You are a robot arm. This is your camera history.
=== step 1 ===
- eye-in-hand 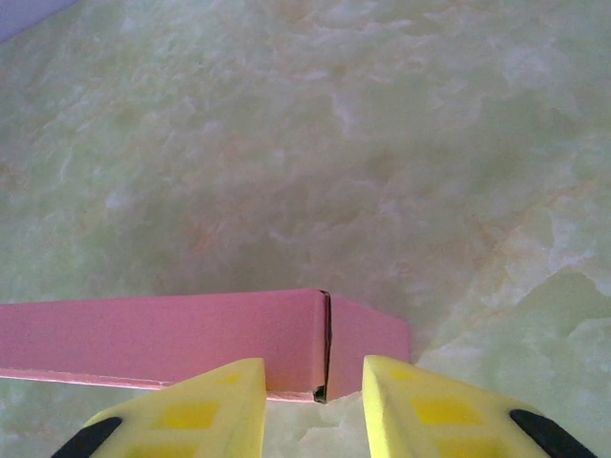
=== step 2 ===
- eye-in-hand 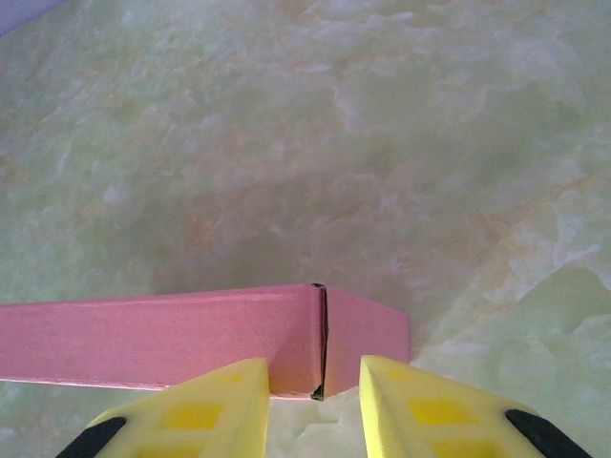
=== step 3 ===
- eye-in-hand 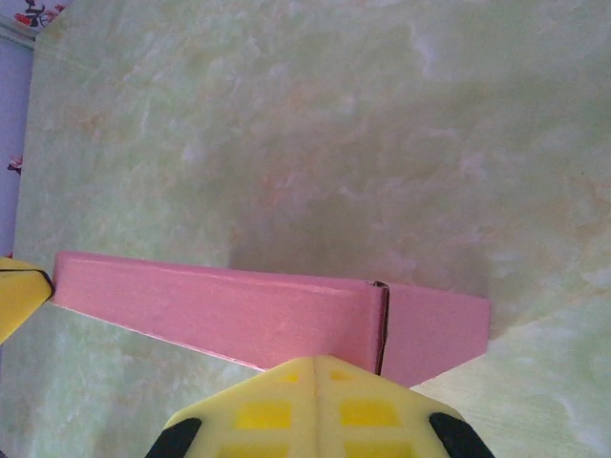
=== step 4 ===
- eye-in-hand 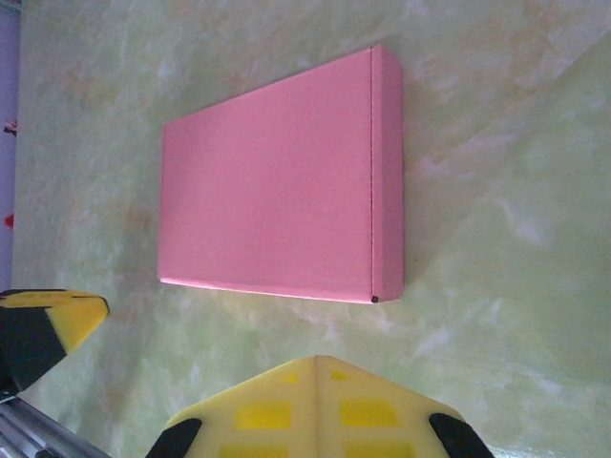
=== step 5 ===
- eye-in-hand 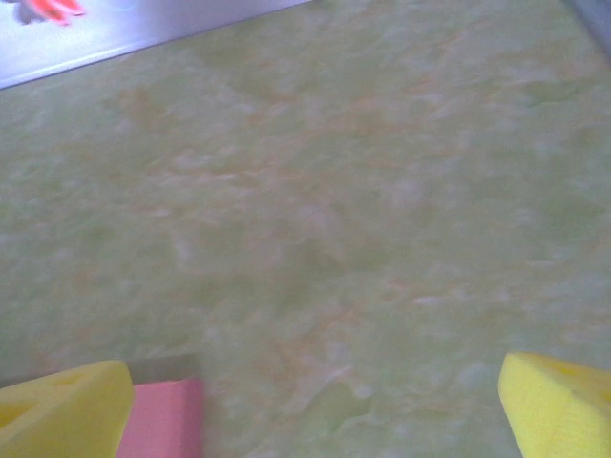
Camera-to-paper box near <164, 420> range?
approx. 9.4 inches
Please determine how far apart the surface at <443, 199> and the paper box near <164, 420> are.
approx. 10.1 inches
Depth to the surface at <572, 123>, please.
approx. 12.0 inches
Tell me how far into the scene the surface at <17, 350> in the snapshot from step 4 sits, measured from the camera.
approx. 9.3 inches
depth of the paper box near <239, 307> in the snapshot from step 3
approx. 4.7 inches
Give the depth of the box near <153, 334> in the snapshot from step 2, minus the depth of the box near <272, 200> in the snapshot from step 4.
-4.3 inches
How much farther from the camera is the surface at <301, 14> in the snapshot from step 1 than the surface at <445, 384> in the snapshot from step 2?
9.4 inches
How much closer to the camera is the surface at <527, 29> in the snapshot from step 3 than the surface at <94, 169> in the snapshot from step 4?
10.3 inches
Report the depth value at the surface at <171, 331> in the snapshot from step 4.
approx. 13.2 inches
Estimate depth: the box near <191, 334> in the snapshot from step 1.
approx. 4.3 inches
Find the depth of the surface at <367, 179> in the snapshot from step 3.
approx. 9.5 inches
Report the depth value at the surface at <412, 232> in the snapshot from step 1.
approx. 8.9 inches
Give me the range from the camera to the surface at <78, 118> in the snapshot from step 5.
approx. 16.5 inches
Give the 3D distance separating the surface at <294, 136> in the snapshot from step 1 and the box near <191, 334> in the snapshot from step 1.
approx. 7.9 inches
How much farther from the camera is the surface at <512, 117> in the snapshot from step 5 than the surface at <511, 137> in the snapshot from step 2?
4.1 inches
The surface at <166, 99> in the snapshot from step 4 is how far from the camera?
approx. 14.2 inches
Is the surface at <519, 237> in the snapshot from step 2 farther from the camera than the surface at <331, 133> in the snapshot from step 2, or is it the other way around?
the surface at <331, 133> in the snapshot from step 2
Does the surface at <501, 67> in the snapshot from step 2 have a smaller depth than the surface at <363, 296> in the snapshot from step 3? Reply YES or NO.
NO
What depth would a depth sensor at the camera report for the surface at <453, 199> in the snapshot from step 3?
approx. 8.2 inches
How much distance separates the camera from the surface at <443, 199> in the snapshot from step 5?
approx. 11.7 inches
